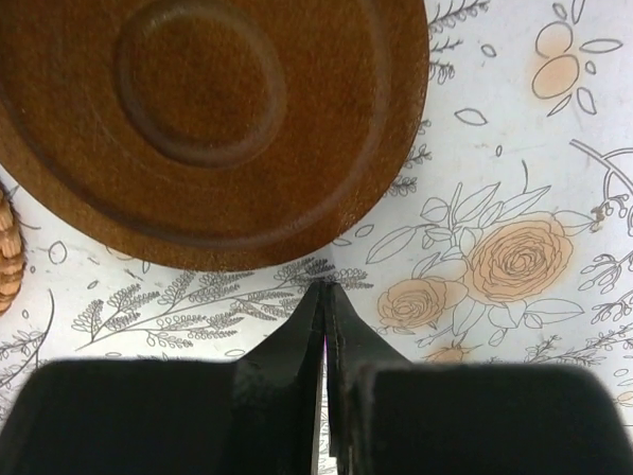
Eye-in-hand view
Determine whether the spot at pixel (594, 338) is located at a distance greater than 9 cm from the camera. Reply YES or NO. YES
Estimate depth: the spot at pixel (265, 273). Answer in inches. 5.7 in
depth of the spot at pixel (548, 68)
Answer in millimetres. 110 mm
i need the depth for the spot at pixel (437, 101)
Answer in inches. 4.5 in
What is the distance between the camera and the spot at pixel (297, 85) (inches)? 3.9 in
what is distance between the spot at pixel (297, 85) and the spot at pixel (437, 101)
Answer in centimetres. 4.1 cm
